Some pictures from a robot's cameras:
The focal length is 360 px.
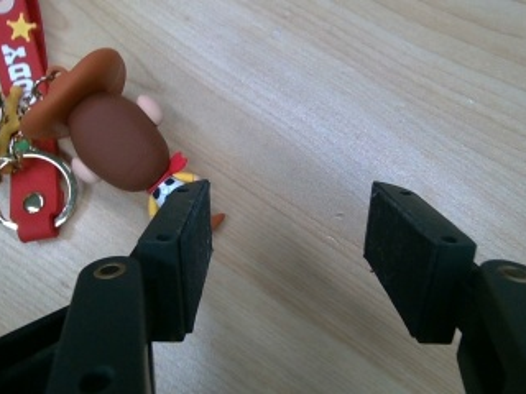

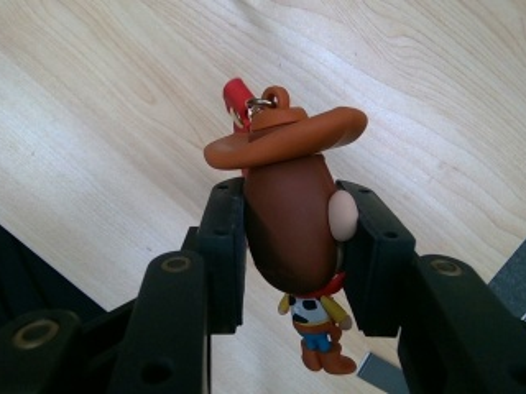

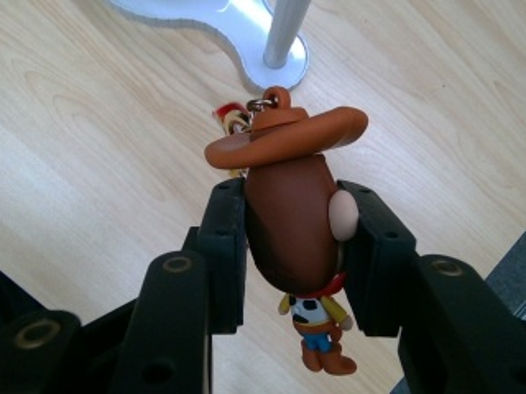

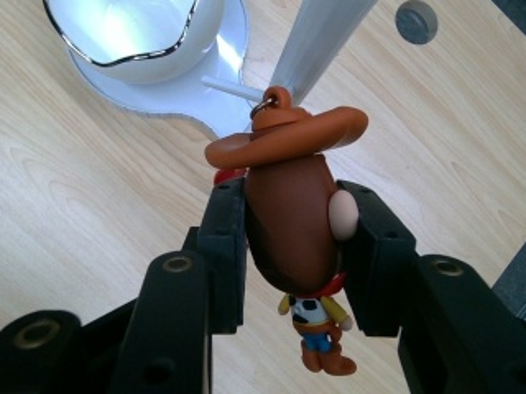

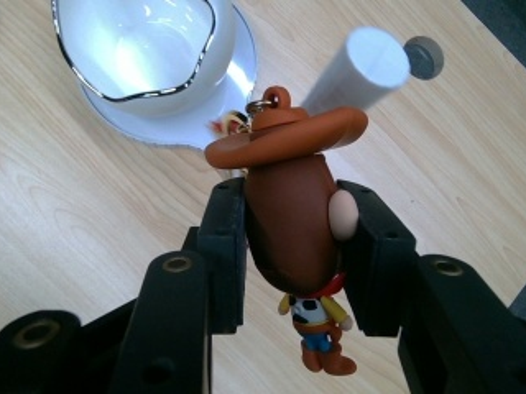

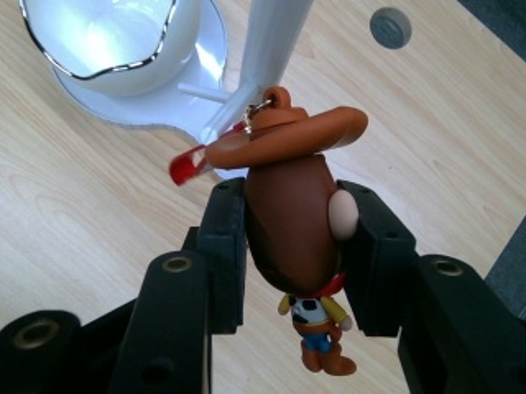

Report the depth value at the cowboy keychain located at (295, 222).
About 9.0 cm.
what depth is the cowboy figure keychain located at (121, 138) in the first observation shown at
11.2 cm from the camera.
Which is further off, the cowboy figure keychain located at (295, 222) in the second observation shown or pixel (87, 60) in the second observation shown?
I'd go with pixel (87, 60) in the second observation shown.
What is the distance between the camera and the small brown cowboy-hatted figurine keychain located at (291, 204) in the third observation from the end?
9.1 cm.
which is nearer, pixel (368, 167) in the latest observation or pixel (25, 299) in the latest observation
It's pixel (25, 299) in the latest observation.
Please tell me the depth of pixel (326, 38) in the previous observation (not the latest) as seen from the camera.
It's roughly 37.3 cm from the lens.
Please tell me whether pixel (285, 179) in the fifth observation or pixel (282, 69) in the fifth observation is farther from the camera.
Pixel (282, 69) in the fifth observation is farther.
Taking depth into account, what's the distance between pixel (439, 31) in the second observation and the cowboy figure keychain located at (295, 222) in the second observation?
It comes to 24.8 cm.
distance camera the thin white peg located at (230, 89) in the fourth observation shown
Maybe 22.4 cm.
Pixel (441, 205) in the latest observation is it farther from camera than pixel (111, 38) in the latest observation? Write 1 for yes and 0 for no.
1
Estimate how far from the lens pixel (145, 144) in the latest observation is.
Roughly 34.3 cm.
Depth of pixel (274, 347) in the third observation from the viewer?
Pixel (274, 347) in the third observation sits about 32.2 cm away.
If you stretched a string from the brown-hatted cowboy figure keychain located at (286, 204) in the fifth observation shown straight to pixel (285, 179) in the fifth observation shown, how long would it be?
That's roughly 0.6 cm.
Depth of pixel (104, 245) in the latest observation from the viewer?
The depth is 32.8 cm.
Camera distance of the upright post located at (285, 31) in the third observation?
The upright post located at (285, 31) in the third observation sits about 23.4 cm away.
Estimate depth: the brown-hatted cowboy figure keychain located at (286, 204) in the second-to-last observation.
About 9.2 cm.
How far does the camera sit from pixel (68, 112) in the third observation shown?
That's 29.9 cm.
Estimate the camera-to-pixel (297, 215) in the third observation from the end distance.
Approximately 9.0 cm.
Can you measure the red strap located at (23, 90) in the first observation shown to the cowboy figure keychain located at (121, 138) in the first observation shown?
It's about 5.4 cm.
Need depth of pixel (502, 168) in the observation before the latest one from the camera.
Estimated at 39.4 cm.
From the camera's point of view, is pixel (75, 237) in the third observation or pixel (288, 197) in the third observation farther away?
Pixel (75, 237) in the third observation is farther.
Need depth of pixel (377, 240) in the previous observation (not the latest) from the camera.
That's 7.4 cm.
